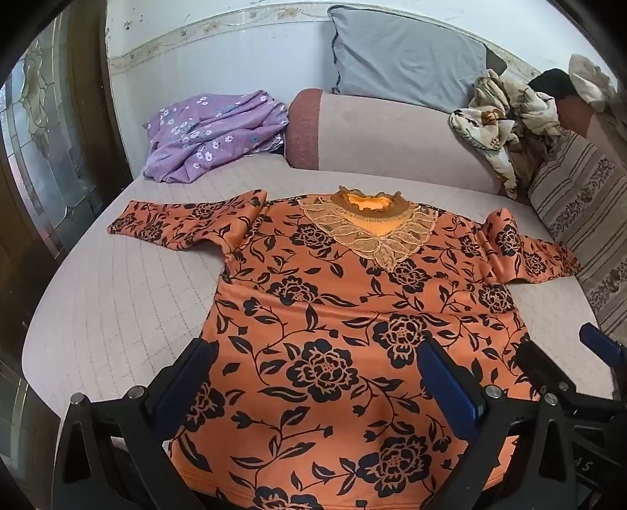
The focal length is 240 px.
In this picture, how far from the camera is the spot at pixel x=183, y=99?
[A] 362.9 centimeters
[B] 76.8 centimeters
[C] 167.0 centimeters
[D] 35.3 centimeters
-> B
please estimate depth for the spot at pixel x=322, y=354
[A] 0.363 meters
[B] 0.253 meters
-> B
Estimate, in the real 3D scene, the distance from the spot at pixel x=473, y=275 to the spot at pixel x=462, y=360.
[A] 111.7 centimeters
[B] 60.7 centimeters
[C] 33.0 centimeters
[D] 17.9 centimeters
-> D
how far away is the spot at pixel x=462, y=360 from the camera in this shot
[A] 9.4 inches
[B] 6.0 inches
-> A
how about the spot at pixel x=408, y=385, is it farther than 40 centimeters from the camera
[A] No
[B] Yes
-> A
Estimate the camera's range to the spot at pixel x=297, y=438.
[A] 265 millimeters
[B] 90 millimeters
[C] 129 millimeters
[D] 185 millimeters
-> D
